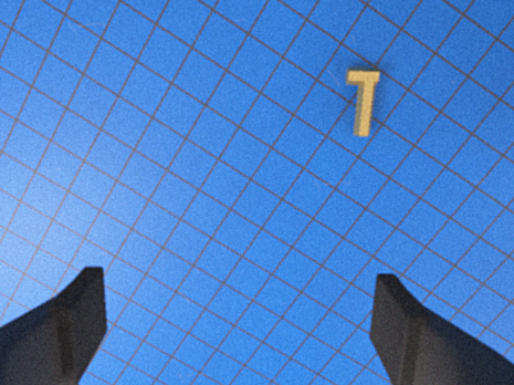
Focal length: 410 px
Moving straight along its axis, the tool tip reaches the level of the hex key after 10.6cm.
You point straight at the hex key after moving 6.7cm right and 6.5cm up.
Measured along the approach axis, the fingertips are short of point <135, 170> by 12.0cm.
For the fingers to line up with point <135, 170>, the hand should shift 6.5cm left.
